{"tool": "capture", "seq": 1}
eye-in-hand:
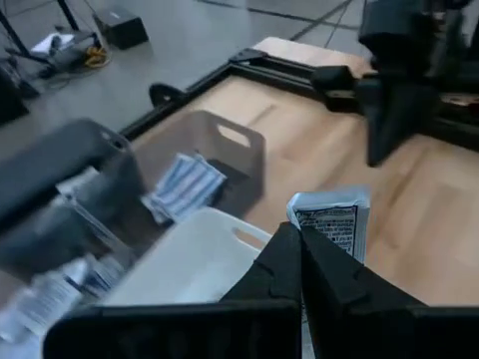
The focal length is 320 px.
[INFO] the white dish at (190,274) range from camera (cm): 35.6
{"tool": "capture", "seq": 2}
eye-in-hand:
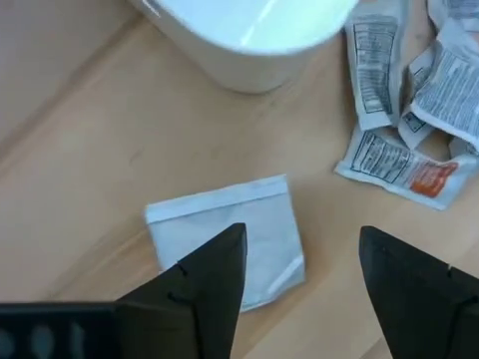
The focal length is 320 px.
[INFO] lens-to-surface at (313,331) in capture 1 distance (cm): 8.3
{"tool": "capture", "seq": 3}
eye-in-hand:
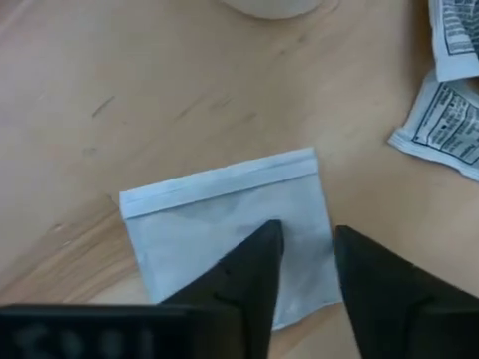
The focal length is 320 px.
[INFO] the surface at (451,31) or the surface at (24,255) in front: surface at (451,31)
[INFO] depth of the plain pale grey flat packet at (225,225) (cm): 10.2
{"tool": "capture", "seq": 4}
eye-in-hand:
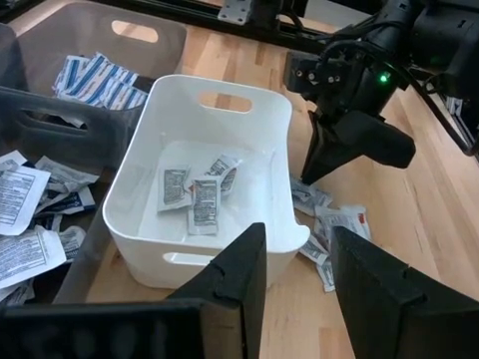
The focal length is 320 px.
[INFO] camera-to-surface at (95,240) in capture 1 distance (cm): 39.8
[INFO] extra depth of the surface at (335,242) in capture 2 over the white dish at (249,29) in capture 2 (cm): 8.5
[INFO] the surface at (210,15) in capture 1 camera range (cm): 356.5
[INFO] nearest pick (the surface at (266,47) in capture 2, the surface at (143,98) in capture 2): surface at (266,47) in capture 2
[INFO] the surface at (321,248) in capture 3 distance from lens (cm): 10.0
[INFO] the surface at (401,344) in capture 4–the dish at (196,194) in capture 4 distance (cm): 27.1
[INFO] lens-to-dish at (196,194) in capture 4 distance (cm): 31.9
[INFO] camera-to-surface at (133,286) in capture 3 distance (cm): 11.1
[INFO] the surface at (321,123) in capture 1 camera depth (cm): 52.3
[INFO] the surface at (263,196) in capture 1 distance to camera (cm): 43.3
